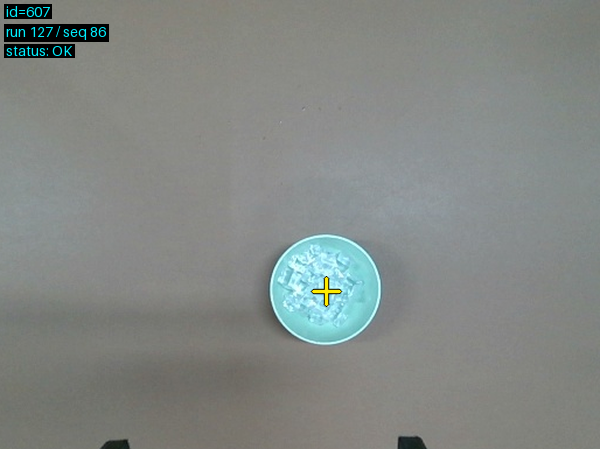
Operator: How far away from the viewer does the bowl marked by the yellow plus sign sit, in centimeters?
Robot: 57.5 centimeters.
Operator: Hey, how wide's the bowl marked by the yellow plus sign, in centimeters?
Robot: 13.6 centimeters.
